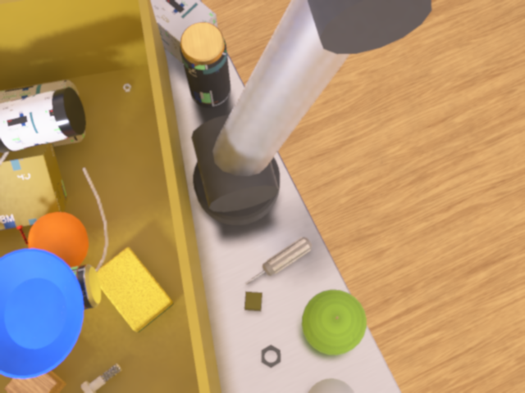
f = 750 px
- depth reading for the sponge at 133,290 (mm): 988
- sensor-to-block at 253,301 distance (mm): 993
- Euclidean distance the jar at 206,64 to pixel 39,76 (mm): 279
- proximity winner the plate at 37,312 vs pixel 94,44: plate at 37,312
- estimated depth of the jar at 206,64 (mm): 958
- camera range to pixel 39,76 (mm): 1084
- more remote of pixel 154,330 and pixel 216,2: pixel 216,2
